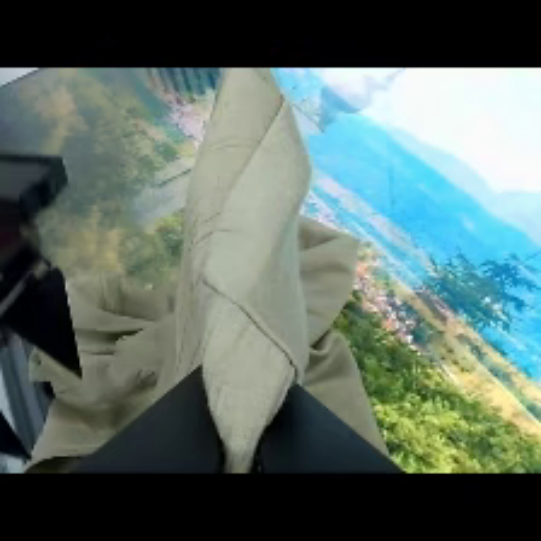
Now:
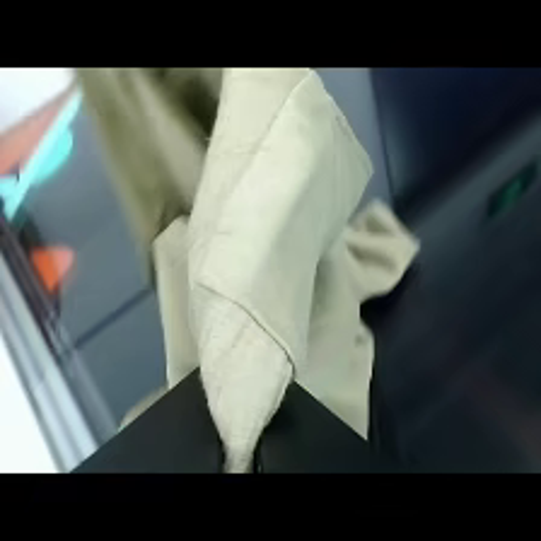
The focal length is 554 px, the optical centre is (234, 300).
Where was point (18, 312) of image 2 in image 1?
out of view
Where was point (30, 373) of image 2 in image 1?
out of view
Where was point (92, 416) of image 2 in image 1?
[13, 380]
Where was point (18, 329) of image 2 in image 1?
out of view
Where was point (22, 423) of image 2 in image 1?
out of view
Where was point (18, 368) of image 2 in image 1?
out of view
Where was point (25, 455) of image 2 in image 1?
out of view
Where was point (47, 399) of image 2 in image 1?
out of view
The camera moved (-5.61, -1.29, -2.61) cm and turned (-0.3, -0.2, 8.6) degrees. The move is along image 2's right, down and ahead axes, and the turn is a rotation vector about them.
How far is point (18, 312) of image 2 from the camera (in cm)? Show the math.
Match in image 1: out of view, so can't triangulate
Estimated depth ≈ 72.8 cm
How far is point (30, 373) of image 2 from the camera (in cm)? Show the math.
Match in image 1: out of view, so can't triangulate
Estimated depth ≈ 65.3 cm
